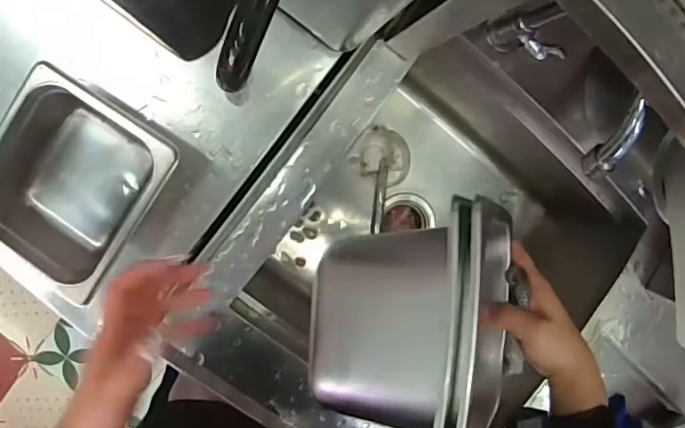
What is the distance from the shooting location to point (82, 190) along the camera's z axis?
528 mm

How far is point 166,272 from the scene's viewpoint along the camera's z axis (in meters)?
0.35

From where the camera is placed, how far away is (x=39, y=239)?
497 millimetres

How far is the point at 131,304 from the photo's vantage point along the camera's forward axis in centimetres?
33.6

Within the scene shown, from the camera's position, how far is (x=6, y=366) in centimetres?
135.8

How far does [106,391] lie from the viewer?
0.30 metres

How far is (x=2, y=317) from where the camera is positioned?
4.370 ft

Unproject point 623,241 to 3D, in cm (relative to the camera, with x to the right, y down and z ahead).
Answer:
(48.6, 5.8, 85.2)

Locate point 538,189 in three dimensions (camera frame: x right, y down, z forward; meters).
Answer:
(0.329, -0.033, 0.872)

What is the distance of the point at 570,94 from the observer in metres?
0.63

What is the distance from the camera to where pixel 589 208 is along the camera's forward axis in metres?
0.85

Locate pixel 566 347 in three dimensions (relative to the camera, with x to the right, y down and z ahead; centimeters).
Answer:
(18.3, 10.8, 40.5)
